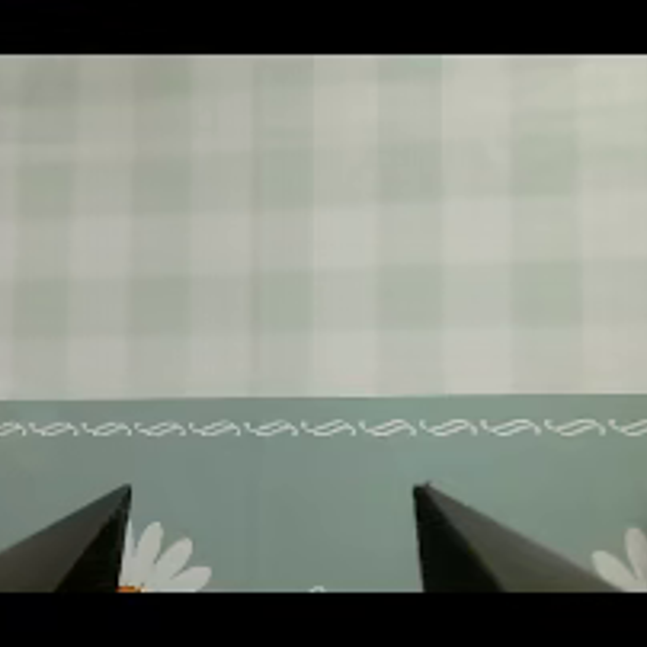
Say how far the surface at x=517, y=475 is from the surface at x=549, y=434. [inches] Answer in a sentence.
The surface at x=517, y=475 and the surface at x=549, y=434 are 1.2 inches apart.

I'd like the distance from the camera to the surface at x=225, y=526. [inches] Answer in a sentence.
Measured from the camera, the surface at x=225, y=526 is 17.7 inches away.

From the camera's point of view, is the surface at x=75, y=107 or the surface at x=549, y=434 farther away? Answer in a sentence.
In terms of distance to the camera, between the surface at x=549, y=434 and the surface at x=75, y=107 the larger belongs to the surface at x=75, y=107.

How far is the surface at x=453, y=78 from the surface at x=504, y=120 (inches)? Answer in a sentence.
Measured in 3D, the distance from the surface at x=453, y=78 to the surface at x=504, y=120 is 1.7 inches.

